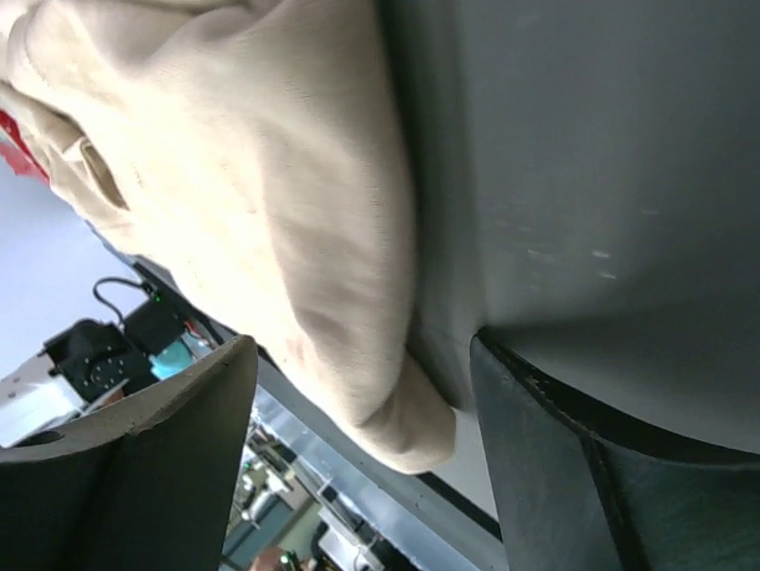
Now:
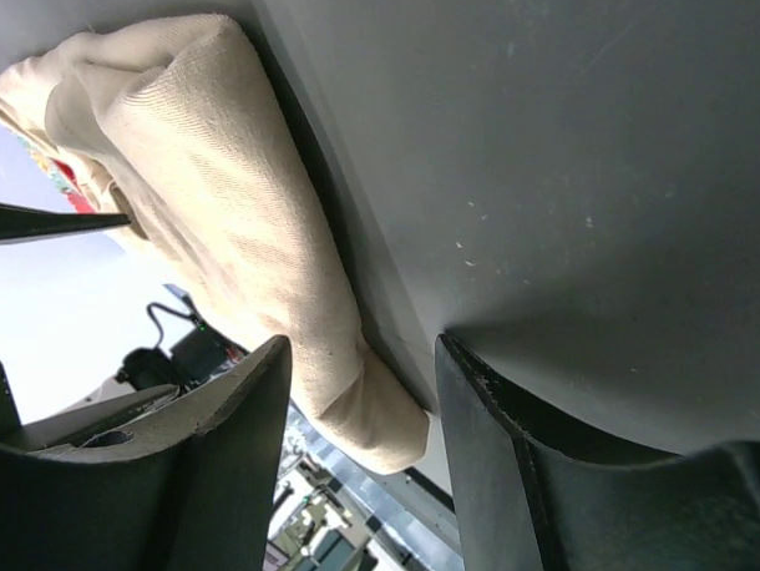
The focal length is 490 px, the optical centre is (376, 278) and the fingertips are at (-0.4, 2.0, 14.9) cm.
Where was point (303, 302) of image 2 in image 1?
[372, 303]
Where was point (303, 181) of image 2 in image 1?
[404, 167]
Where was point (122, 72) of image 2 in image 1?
[153, 10]
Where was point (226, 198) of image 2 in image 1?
[294, 179]
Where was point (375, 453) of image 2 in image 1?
[408, 456]
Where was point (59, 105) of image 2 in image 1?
[29, 40]
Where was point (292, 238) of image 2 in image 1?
[379, 233]
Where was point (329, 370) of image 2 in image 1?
[383, 376]
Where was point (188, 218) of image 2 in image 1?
[216, 194]
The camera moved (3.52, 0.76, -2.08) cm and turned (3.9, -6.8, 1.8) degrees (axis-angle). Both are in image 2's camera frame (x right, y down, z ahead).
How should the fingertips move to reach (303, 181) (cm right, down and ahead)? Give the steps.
Match in image 1: (404, 167)
Lens distortion: small
With the camera's turn undone = (404, 167) rotated by (-3.9, 6.8, -1.8) degrees = (459, 199)
Parallax in x = 459 − 303 = 156 px
Pixels from centre = 459 − 376 = 83 px
Depth = (focal length × move right − pixels from centre × move ahead) ÷ parallax = (490 × 3.52 − 83 × (-2.08)) ÷ 156 = (1724.8 − (-172.64)) ÷ 156 = 1897.44 ÷ 156 = 12.2 cm
Right of the camera = (x − centre x) × depth ÷ focal length = (303 − 376) × 12.2 ÷ 490 = -1.8 cm
Down from the camera = (y − centre y) × depth ÷ focal length = (181 − 278) × 12.2 ÷ 490 = -2.4 cm
Offset = (right, down, depth) − fingertips = (-1.8, -2.4, 12.2) − (-0.4, 2.0, 14.9) = (-1.4, -4.4, -2.7) cm
Between the fingers? no
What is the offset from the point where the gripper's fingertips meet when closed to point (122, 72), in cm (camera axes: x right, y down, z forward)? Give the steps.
Match in image 1: (153, 10)
Lens distortion: small
With the camera's turn undone = (153, 10) rotated by (-3.9, 6.8, -1.8) degrees = (219, 68)
Parallax in x = 219 − 122 = 97 px
Pixels from centre = 219 − 376 = -157 px
Depth = (focal length × move right − pixels from centre × move ahead) ÷ parallax = (490 × 3.52 − (-157) × (-2.08)) ÷ 97 = (1724.8 − 326.56) ÷ 97 = 1398.24 ÷ 97 = 14.4 cm
Right of the camera = (x − centre x) × depth ÷ focal length = (122 − 376) × 14.4 ÷ 490 = -7.5 cm
Down from the camera = (y − centre y) × depth ÷ focal length = (72 − 278) × 14.4 ÷ 490 = -6.1 cm
Offset = (right, down, depth) − fingertips = (-7.5, -6.1, 14.4) − (-0.4, 2.0, 14.9) = (-7.1, -8.1, -0.5) cm
Between the fingers? no
